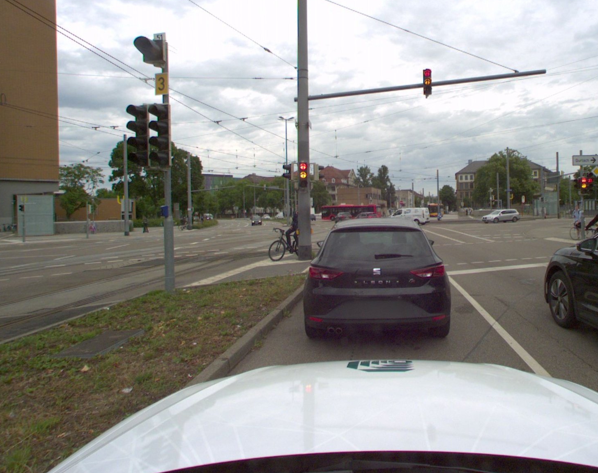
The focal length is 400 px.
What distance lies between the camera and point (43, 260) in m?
18.8

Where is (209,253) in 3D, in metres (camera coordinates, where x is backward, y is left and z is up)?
(-18.14, 3.55, -0.68)

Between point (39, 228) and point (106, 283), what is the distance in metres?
41.9

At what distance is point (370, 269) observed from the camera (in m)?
4.29

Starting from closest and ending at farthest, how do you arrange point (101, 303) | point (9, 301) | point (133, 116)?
1. point (133, 116)
2. point (101, 303)
3. point (9, 301)

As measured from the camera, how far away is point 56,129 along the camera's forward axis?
6954 centimetres

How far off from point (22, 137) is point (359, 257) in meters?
76.5

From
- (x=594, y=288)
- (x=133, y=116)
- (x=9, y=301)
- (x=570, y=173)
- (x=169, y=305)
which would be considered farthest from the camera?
(x=570, y=173)

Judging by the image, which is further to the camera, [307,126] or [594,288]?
[307,126]

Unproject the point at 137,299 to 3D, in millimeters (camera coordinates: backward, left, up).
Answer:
(-7721, 2685, -1063)

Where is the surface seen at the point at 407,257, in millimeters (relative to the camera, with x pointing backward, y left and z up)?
(-4233, -1216, -229)

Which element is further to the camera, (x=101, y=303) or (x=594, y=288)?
(x=101, y=303)

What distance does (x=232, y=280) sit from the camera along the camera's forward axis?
9.69 m

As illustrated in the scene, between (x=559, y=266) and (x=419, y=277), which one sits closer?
(x=419, y=277)

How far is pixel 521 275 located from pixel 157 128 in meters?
8.24

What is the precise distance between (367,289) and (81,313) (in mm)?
5355

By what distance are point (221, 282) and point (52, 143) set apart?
71.7m

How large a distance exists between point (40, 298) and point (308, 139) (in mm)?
7994

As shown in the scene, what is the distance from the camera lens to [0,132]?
66.1 meters

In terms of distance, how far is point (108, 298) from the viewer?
8784mm

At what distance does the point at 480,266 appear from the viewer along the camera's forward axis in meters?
10.5

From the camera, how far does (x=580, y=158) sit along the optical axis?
56.3 feet

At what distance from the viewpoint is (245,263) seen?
13.5m
